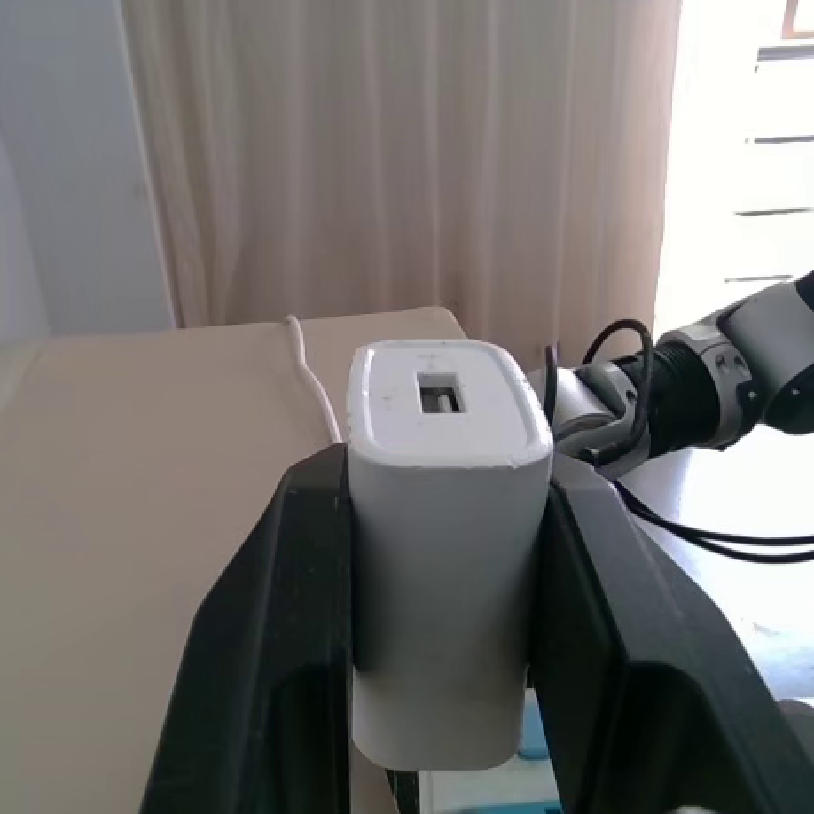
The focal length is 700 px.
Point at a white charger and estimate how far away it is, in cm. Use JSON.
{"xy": [449, 430], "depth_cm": 8.0}
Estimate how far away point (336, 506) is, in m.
0.08
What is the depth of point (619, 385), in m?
0.35
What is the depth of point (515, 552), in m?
0.08
